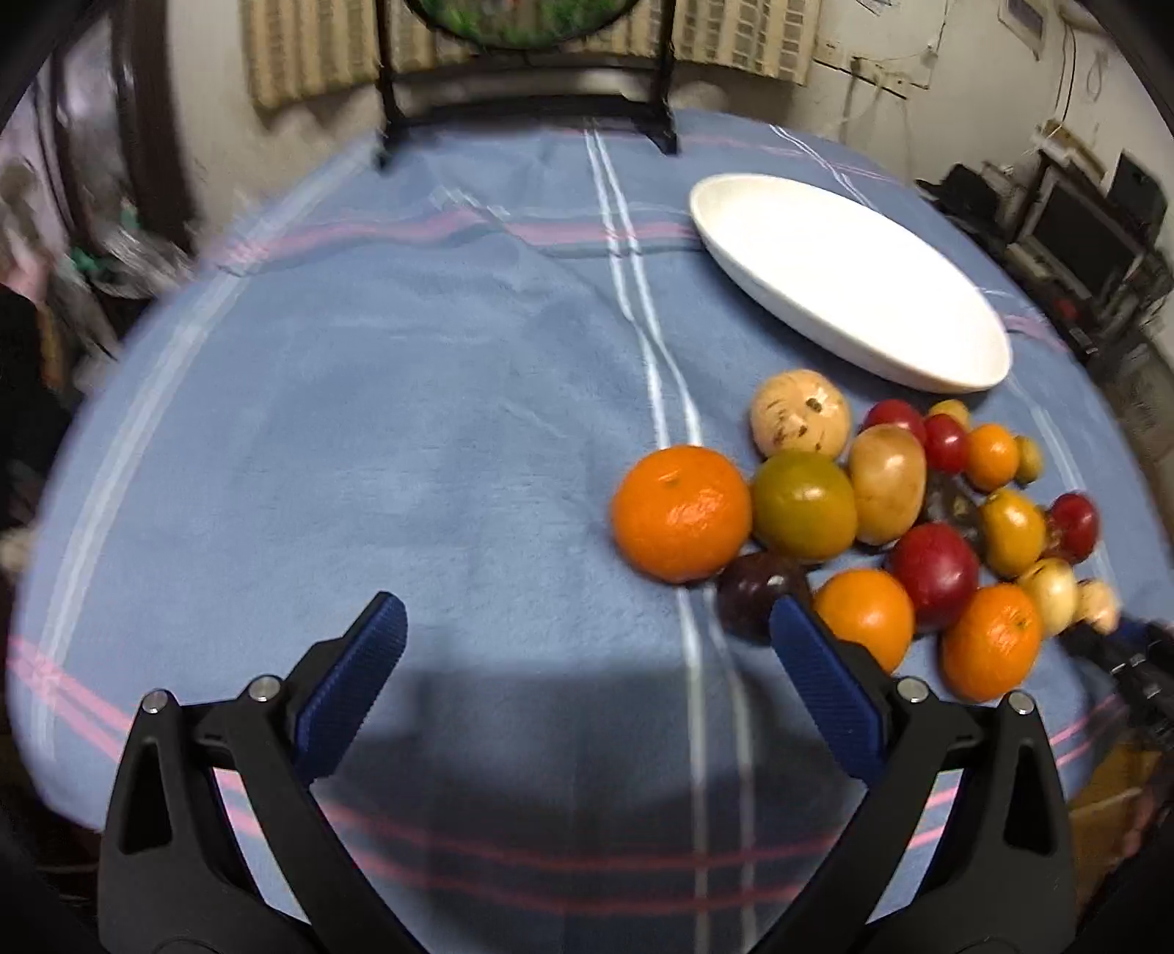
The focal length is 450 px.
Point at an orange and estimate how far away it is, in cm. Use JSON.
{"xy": [682, 505], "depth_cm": 12.8}
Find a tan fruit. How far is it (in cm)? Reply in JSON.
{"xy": [797, 409], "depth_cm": 15.6}
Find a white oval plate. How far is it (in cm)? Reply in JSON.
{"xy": [825, 263], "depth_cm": 27.9}
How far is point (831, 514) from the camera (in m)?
0.131
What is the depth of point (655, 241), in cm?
27.5
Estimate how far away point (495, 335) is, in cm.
21.1
